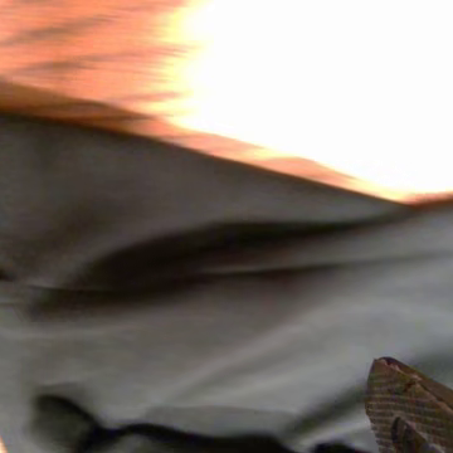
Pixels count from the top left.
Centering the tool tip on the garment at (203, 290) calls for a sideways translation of 0.011 metres to the right.
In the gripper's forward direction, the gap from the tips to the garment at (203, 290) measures 0.057 metres.
